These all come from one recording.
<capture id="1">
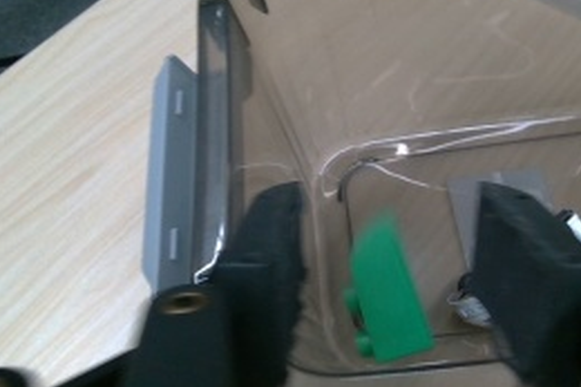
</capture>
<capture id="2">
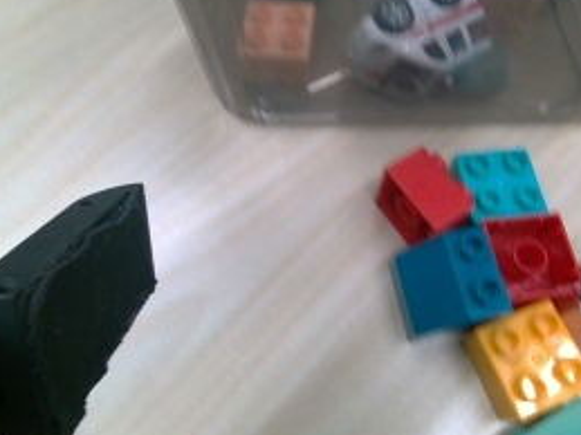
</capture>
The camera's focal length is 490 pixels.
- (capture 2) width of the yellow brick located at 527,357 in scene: 3 centimetres
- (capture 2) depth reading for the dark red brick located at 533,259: 19 centimetres
